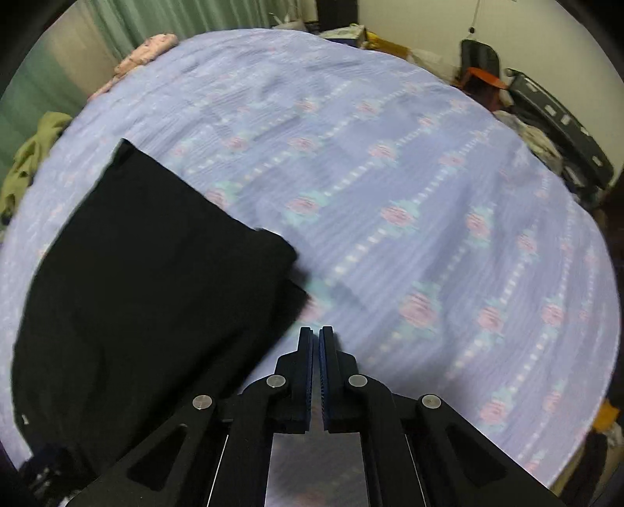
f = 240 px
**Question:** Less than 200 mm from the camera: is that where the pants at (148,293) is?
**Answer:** Yes

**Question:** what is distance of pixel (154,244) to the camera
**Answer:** Roughly 14.4 cm

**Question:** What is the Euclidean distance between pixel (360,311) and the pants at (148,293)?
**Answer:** Roughly 13.5 cm

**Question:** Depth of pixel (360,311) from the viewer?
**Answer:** Roughly 13.3 cm

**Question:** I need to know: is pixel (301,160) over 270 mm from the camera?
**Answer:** No

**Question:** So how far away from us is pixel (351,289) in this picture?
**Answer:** Roughly 13.8 cm

